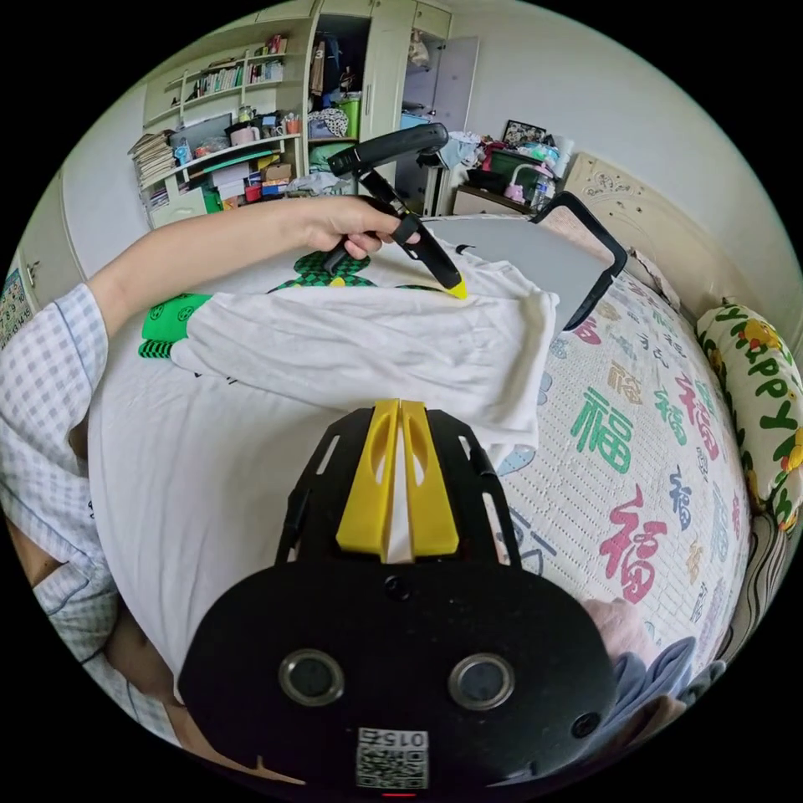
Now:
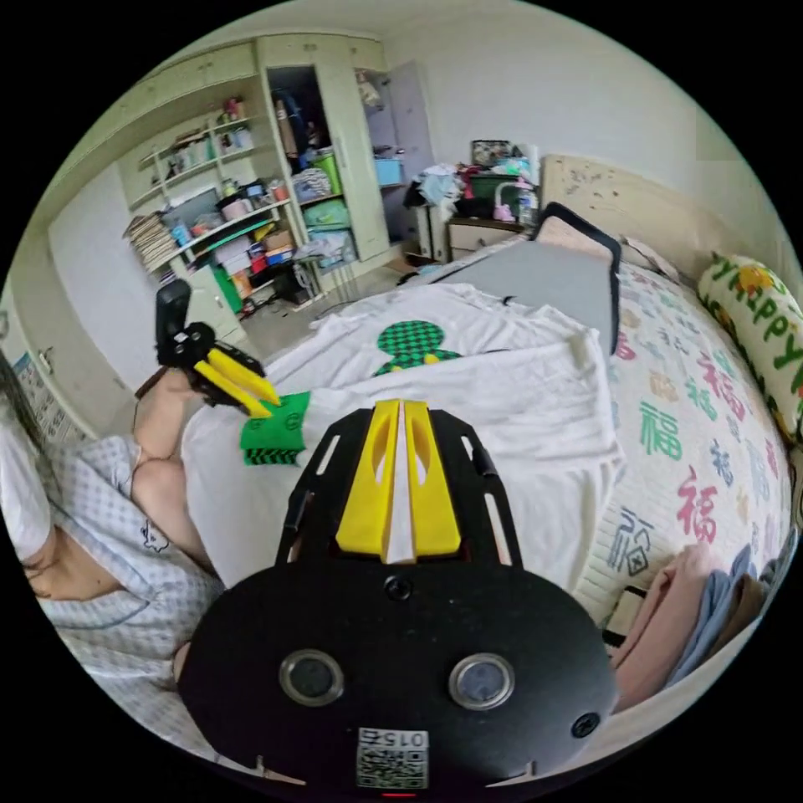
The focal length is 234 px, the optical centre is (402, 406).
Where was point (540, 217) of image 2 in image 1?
[550, 203]
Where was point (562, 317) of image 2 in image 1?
[520, 276]
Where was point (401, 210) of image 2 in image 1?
[415, 167]
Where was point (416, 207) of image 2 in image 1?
[428, 167]
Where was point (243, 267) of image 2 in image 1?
[237, 193]
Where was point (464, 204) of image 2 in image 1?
[478, 174]
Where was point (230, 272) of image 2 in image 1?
[222, 197]
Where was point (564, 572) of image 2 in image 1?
hidden
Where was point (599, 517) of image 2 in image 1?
hidden
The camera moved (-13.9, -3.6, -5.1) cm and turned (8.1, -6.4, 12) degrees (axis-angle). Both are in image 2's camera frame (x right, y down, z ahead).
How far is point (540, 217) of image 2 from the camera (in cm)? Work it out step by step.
Match in image 1: (550, 203)
Lens distortion: too large to triangulate
Depth by eye ≈ 97.2 cm
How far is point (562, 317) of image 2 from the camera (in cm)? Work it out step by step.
Match in image 1: (520, 276)
Lens distortion: too large to triangulate
Depth by eye ≈ 42.6 cm
